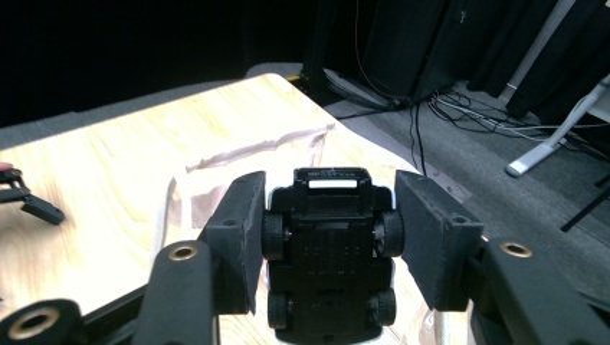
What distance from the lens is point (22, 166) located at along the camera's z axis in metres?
0.41

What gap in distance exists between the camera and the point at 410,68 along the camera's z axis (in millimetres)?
1489

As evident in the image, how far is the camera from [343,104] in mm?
1720

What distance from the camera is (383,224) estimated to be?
0.09 m

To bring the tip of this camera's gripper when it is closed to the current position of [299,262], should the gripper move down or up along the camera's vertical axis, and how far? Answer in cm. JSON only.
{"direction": "down", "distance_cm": 2.0}

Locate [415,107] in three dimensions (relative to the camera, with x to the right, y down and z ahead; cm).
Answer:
(62.3, -36.8, 176.0)

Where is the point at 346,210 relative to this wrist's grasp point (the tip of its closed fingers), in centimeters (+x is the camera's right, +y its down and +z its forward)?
(0.4, 0.5, -1.9)

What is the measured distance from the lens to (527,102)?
1694 mm

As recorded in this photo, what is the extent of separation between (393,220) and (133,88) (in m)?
1.28

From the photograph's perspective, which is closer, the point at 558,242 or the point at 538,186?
the point at 558,242

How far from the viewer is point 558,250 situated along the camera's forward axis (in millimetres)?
1185

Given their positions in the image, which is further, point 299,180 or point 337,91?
point 337,91

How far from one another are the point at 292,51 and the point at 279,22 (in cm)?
17.7

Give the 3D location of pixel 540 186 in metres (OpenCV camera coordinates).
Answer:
(1.081, 0.064, 1.422)

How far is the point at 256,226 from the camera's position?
0.09 metres

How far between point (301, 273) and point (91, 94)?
1.25 meters

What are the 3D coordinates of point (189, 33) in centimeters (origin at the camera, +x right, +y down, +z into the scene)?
(-42.6, -51.3, 115.1)

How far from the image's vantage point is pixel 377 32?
4.765 feet

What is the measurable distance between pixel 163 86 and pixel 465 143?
4.682 ft

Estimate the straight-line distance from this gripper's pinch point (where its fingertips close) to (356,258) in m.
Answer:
0.03

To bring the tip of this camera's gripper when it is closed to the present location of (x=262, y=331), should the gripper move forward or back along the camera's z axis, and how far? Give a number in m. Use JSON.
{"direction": "forward", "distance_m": 0.189}

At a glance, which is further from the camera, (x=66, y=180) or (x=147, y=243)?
(x=66, y=180)

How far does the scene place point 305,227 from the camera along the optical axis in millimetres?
91

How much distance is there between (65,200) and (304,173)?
16.28 inches

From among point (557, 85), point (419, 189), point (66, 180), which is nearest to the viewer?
point (419, 189)

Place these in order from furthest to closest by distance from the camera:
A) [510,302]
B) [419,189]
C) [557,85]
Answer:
[557,85], [419,189], [510,302]

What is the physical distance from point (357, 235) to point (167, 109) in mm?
510
